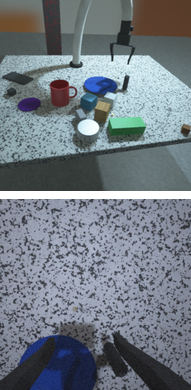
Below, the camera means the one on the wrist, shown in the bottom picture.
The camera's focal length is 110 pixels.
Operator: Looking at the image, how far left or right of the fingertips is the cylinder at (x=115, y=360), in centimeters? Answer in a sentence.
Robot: The left/right displacement of the cylinder at (x=115, y=360) relative to the tool tip is 6.0 centimeters right.
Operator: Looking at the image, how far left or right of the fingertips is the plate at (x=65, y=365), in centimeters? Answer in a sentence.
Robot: The left/right displacement of the plate at (x=65, y=365) relative to the tool tip is 4.5 centimeters left.
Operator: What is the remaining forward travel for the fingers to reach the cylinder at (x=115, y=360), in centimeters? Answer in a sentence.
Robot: Counting only the direction the gripper points, the cylinder at (x=115, y=360) is ahead of the jaw tips by 4.5 centimeters.
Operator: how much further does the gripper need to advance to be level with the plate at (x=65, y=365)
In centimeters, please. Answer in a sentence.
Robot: Ignoring sideways offset, the plate at (x=65, y=365) is ahead of the fingertips along the approach axis by 10.7 centimeters.
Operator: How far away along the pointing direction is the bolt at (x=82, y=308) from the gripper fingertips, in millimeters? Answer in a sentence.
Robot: Moving straight along its axis, the tool tip reaches the level of the bolt at (x=82, y=308) after 109 millimeters.
